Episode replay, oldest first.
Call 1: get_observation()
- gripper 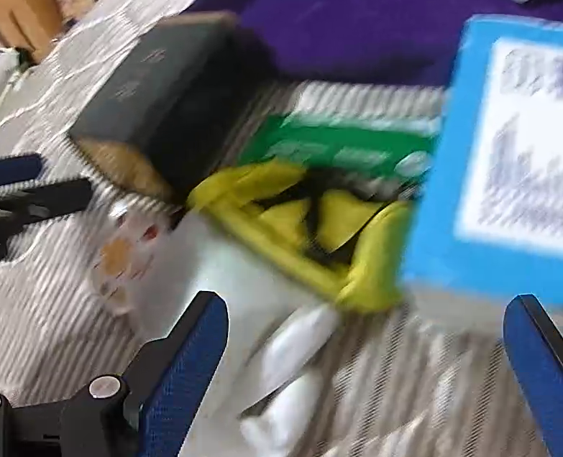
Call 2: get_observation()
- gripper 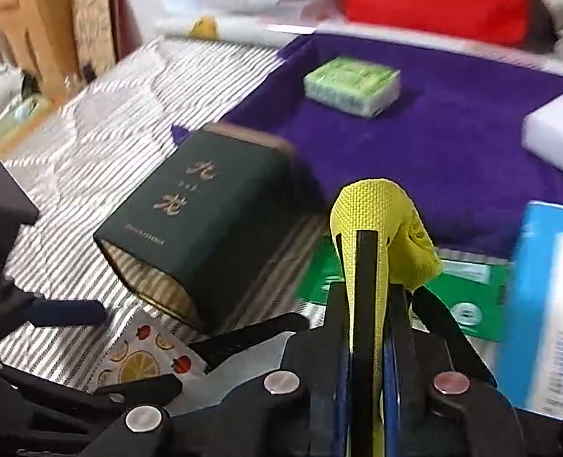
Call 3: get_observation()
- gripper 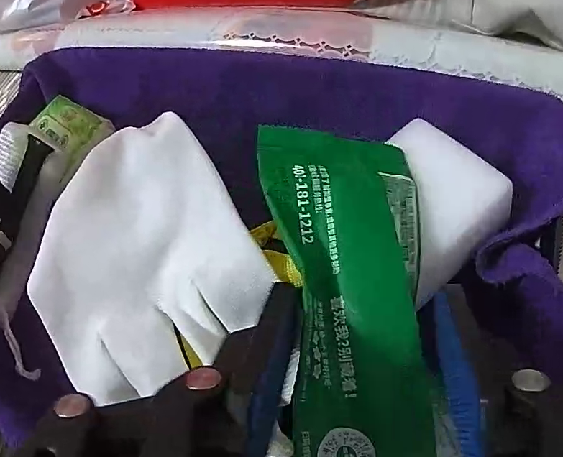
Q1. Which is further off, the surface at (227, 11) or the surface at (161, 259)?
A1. The surface at (227, 11).

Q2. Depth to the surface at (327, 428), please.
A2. 10.4 centimeters.

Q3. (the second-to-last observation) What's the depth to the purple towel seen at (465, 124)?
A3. 35.4 centimeters.

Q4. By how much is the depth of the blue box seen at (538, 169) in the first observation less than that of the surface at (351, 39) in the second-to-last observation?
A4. 27.5 centimeters.

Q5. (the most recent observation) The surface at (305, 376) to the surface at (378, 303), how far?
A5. 2.8 centimeters.

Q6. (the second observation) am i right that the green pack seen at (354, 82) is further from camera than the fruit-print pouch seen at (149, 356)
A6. Yes.

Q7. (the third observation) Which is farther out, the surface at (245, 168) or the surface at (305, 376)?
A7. The surface at (245, 168).

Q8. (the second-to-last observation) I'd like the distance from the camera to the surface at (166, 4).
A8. 57.3 centimeters.

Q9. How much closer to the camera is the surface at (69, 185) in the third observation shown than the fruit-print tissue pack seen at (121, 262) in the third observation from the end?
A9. 10.7 centimeters.

